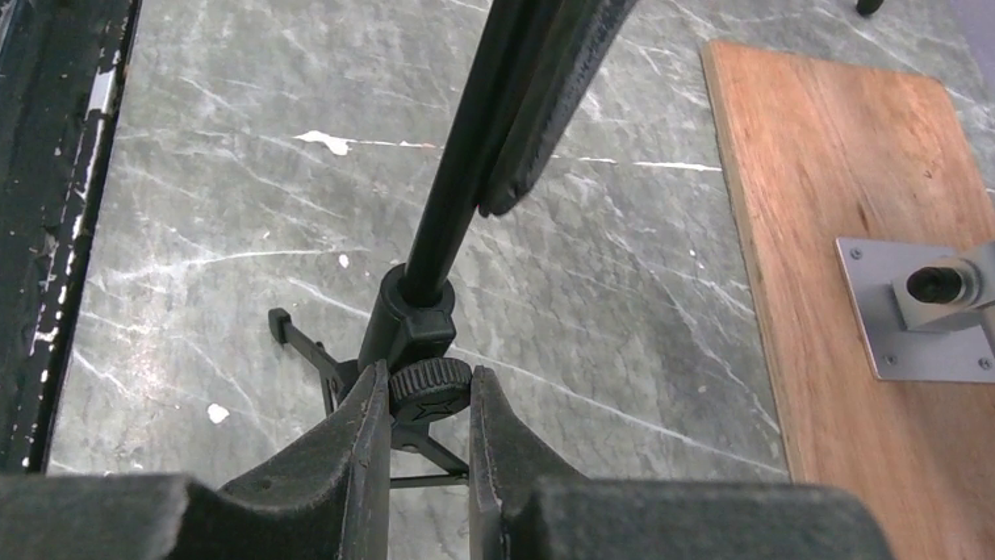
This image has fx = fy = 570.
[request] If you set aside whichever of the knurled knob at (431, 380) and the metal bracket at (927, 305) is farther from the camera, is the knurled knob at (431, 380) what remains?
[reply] yes
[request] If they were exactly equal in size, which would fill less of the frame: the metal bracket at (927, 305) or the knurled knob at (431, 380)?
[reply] the metal bracket
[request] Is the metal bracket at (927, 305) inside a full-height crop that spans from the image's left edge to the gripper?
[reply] no
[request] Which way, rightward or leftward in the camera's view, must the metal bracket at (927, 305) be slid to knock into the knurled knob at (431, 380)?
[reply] leftward
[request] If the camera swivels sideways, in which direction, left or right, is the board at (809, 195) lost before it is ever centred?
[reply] left
